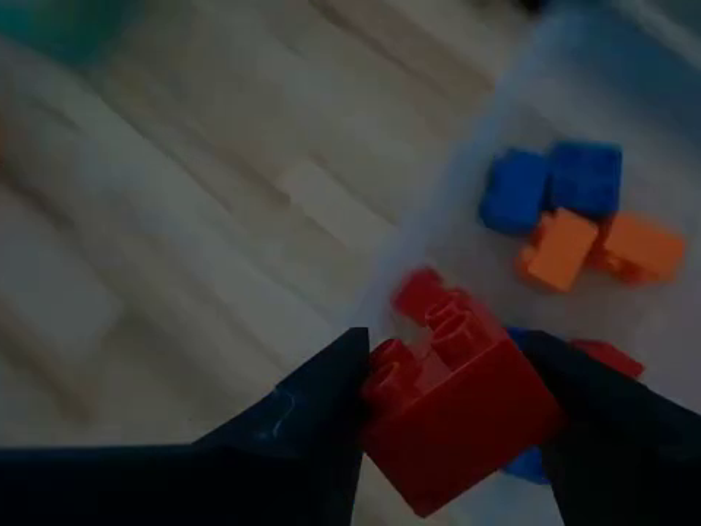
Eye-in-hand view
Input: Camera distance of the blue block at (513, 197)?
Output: About 21 cm
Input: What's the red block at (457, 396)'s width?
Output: About 3 cm
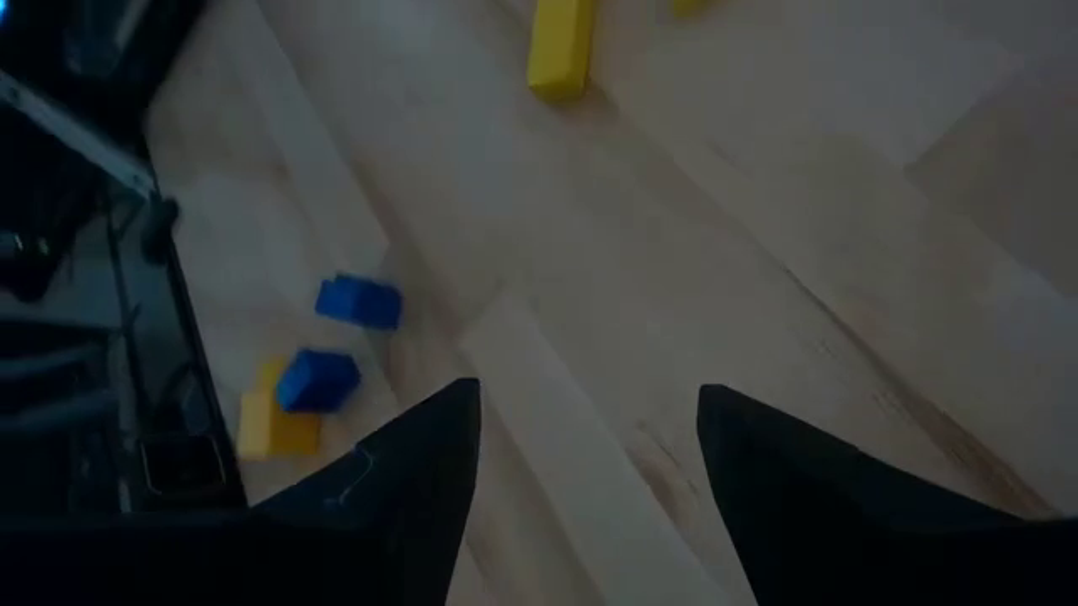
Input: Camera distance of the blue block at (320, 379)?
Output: About 29 cm
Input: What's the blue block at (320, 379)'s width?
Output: About 4 cm
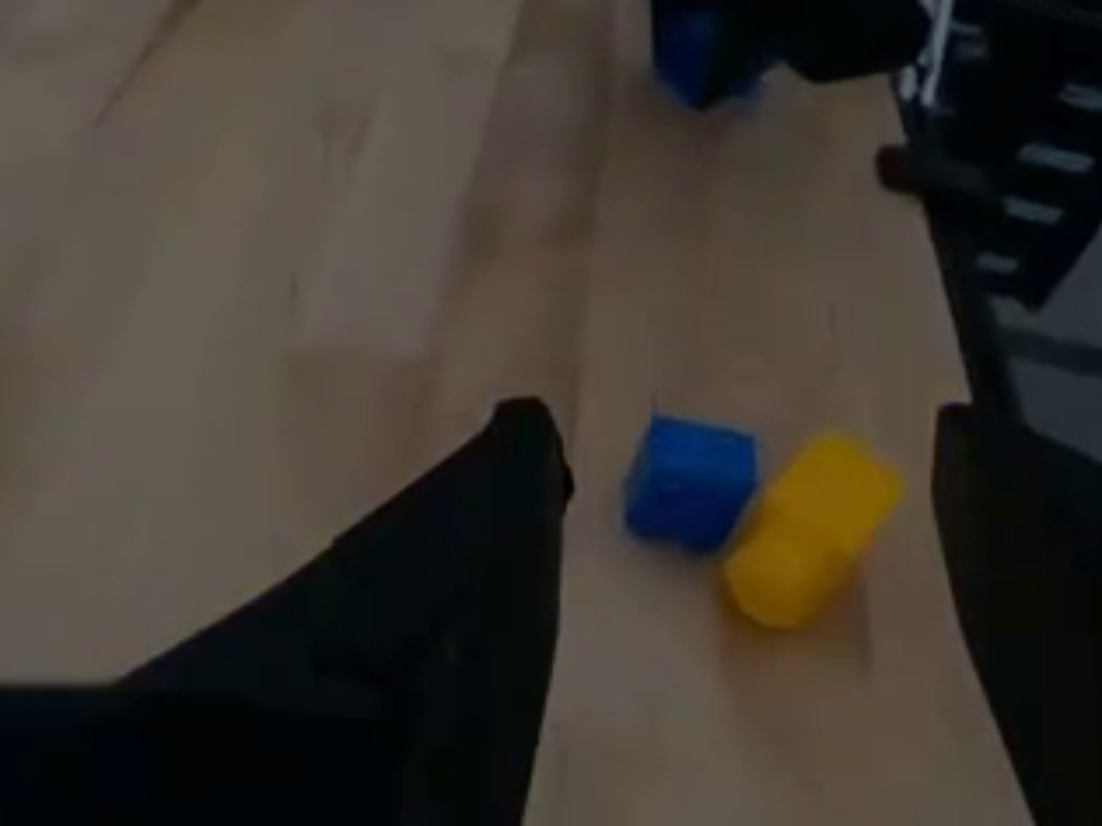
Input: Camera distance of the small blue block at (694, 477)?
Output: About 32 cm
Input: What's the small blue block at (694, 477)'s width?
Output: About 4 cm
